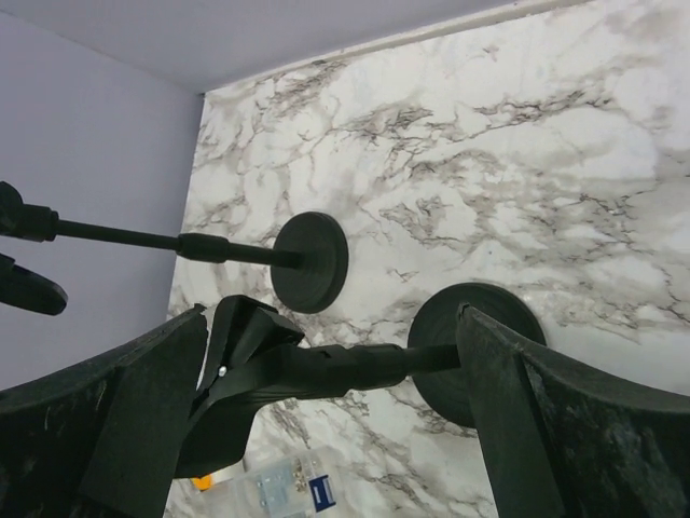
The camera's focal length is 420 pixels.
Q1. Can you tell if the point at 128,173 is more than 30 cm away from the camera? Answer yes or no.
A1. Yes.

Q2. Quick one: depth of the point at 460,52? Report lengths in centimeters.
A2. 36.6 cm.

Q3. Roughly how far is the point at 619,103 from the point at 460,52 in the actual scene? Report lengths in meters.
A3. 0.142 m.

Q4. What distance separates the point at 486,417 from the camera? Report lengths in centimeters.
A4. 11.6 cm.

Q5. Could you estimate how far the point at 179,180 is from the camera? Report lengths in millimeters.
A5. 709 mm.

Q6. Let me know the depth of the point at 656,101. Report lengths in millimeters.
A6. 266 mm.

